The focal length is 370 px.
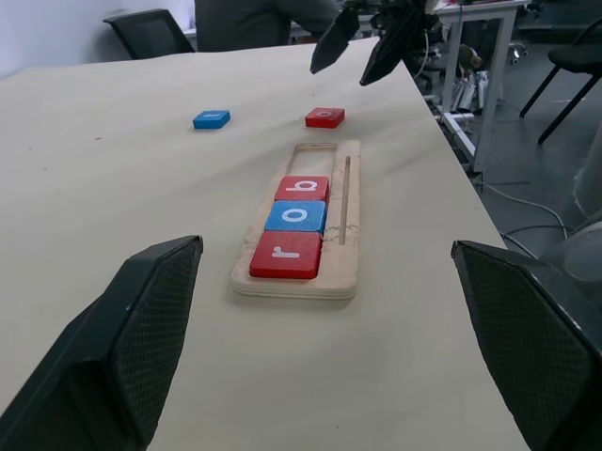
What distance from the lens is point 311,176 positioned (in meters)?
0.243

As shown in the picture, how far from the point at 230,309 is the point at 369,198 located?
0.115m

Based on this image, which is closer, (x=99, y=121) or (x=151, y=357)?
(x=151, y=357)

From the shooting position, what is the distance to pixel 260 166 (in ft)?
0.939

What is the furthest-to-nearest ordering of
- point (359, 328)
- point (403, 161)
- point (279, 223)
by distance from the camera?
point (403, 161) > point (279, 223) > point (359, 328)

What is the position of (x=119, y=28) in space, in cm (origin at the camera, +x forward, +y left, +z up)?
(89.9, 44.9, 49.7)

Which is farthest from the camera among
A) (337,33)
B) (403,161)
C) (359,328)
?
(337,33)

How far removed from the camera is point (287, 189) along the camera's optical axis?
0.756 ft

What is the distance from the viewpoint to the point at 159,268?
0.073 metres

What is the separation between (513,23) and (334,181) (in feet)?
4.144

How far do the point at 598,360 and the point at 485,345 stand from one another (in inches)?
1.23

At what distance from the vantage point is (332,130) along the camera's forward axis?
13.17 inches

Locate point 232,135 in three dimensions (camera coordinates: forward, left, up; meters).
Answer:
(0.345, 0.064, 0.087)

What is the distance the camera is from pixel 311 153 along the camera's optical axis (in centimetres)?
28.9

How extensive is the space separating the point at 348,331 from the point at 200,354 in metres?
0.058

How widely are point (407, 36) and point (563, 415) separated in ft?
1.009

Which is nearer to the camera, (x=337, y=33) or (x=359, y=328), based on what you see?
(x=359, y=328)

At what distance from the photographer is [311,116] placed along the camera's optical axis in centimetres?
34.2

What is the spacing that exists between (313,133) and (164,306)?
0.915 feet

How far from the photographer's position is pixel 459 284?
0.538 feet

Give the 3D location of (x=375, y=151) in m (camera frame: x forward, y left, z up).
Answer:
(0.290, -0.059, 0.061)

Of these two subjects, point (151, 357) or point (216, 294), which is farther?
point (216, 294)

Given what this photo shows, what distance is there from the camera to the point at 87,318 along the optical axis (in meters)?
0.061
